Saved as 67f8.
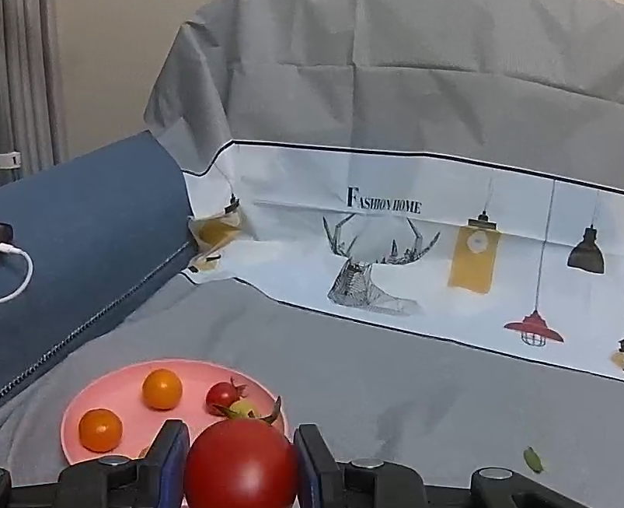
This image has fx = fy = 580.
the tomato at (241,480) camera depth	11.9 centimeters
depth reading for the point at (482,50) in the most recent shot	77.5 centimeters
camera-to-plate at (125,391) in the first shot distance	54.1 centimeters
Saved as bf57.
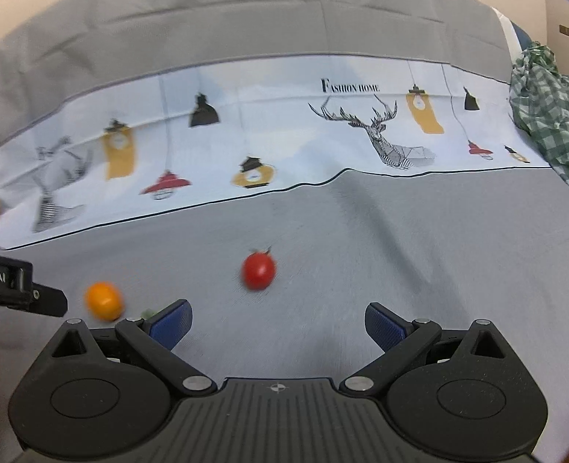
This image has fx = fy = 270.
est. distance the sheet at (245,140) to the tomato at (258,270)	29.8 centimeters
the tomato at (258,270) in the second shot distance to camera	23.9 centimeters
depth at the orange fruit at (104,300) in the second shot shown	20.8 centimeters
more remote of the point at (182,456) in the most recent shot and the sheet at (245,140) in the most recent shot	The sheet at (245,140) in the most recent shot
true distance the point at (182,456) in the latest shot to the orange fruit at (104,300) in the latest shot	23.1 centimeters
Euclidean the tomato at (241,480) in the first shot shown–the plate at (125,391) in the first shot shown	46.3 centimeters
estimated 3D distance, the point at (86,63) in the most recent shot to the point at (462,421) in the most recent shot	60.8 centimeters
